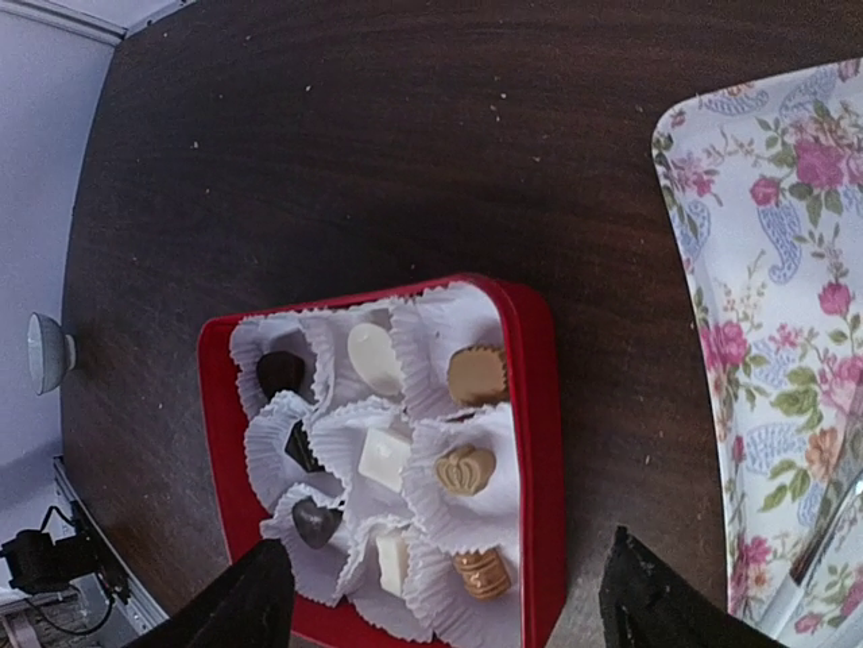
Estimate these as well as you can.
### A vertical line starts at the photo's centre and slides sideways. To cross the floral tray at <759, 161> before reaching a side edge, which way should it slide, right or left?
1: left
2: right
2

### If every pixel's y were replaced by height minus y, which side would the floral tray at <759, 161> land on, right or left?
1: right
2: left
1

